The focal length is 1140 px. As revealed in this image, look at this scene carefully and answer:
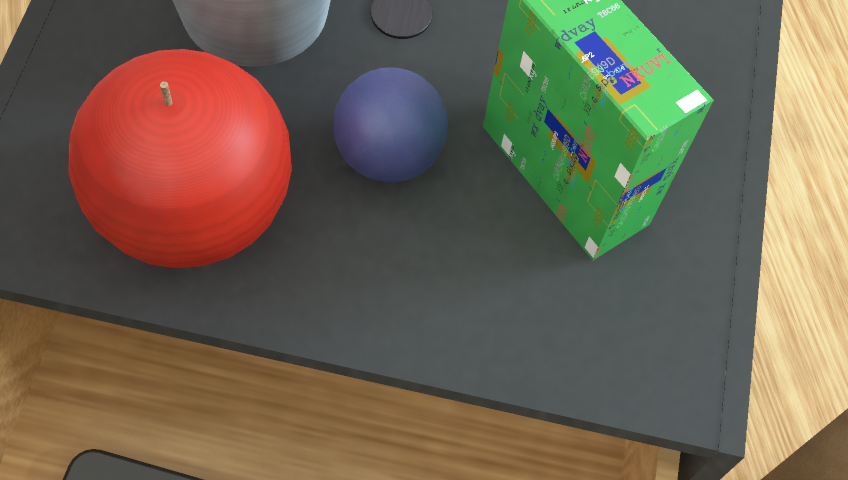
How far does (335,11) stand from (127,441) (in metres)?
0.202

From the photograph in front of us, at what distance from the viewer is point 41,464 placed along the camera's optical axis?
479mm

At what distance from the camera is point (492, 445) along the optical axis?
1.626ft

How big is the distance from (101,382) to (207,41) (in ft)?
0.520

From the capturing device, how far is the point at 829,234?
68.6cm

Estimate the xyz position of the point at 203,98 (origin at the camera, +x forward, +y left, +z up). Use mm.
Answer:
(369, 71, 46)

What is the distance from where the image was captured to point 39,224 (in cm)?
42.0

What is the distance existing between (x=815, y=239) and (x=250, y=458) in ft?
1.241

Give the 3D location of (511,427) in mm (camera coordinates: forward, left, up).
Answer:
(500, -38, -82)

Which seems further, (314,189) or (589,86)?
(314,189)

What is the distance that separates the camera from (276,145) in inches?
15.07

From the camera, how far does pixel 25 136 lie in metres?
0.437

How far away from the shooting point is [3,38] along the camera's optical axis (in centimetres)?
71.2

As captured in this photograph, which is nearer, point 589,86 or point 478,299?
point 589,86

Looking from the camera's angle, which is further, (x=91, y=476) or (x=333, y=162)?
(x=91, y=476)

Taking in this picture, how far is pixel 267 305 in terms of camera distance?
41.2 cm

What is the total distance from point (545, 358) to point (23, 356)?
0.222 metres
